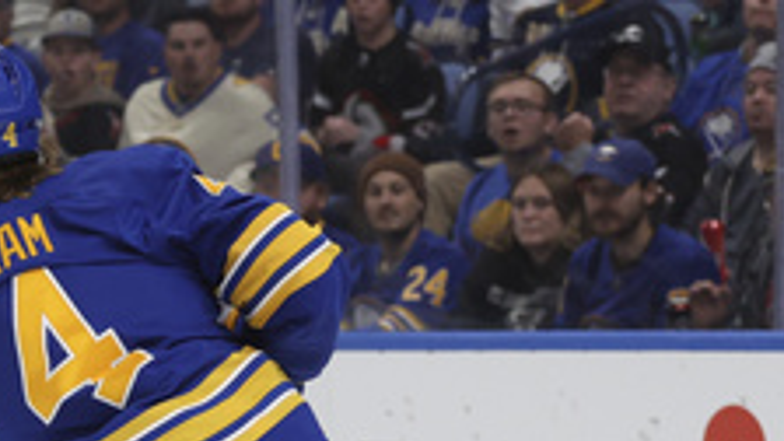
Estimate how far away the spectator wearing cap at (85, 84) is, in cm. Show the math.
Edge pixels: (56, 12), (103, 150)
Physical span ~ 33.9 cm
Span in pixels = sqrt((103 - 56)**2 + (150 - 12)**2) = 146 px
Focal length ~ 6170 px
Depth = focal length * physical span / span in pixels = 6170 * 33.9 / 146 = 1432.6 cm
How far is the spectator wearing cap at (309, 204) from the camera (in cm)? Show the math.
Edge pixels: (251, 169), (360, 246)
Physical span ~ 28.5 cm
Span in pixels = sqrt((360 - 251)**2 + (246 - 169)**2) = 133 px
Depth = focal length * physical span / span in pixels = 6170 * 28.5 / 133 = 1322.1 cm
